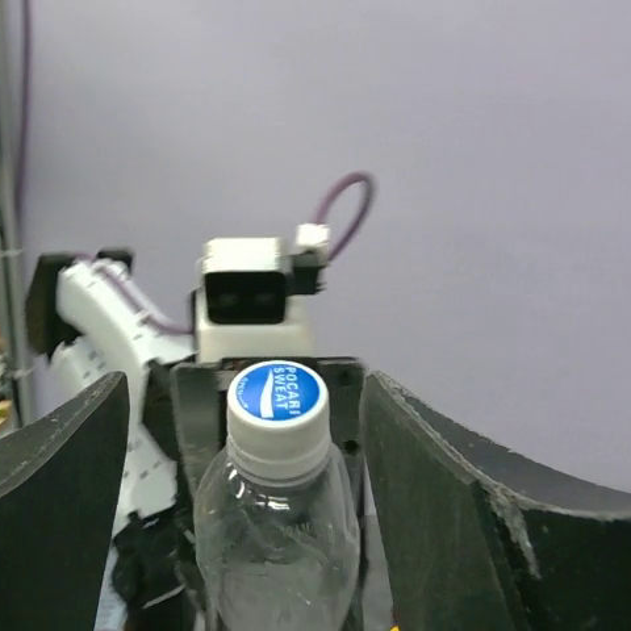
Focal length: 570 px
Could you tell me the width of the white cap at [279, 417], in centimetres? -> 3 cm
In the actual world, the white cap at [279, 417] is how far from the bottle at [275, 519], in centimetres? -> 3 cm
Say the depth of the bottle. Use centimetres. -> 16 cm
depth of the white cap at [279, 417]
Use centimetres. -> 15 cm
